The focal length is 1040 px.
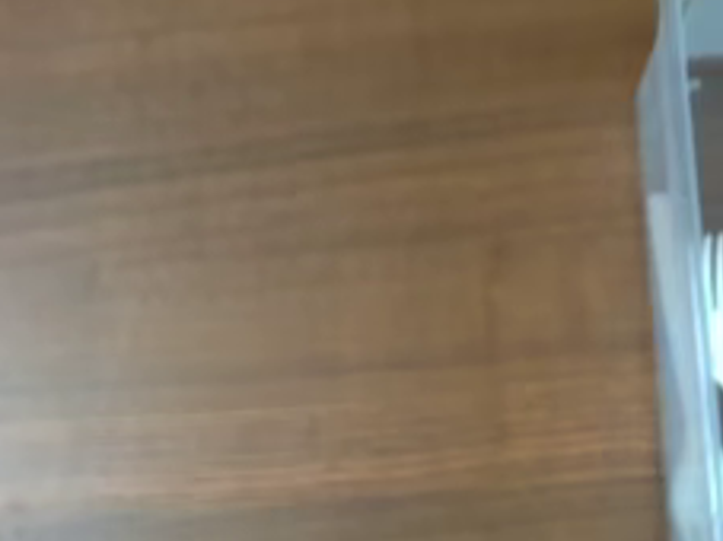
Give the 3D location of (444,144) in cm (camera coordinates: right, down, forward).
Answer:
(3.7, -5.4, 44.8)

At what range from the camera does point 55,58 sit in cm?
47.1

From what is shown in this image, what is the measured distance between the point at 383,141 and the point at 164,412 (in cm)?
14.5

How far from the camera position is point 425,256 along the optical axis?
436mm

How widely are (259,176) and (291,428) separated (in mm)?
108

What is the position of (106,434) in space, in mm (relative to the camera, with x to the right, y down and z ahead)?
(-100, 65, 428)

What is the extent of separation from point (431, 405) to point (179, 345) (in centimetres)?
10.5

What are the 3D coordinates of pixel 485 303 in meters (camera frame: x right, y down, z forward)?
(0.052, 0.014, 0.430)

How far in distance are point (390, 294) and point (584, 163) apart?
0.101 m

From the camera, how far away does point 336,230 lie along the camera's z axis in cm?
44.2

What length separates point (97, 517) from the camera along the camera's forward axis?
420 mm

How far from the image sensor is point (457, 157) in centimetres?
44.6

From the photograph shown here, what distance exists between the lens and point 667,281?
421 millimetres

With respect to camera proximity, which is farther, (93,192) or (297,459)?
(93,192)

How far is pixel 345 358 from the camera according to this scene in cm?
42.8

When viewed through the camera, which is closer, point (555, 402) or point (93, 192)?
point (555, 402)

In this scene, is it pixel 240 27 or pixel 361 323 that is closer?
pixel 361 323

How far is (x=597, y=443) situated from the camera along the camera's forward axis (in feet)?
1.351

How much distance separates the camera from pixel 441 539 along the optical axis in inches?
16.04

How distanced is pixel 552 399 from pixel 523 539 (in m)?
0.057

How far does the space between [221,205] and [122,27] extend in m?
0.095
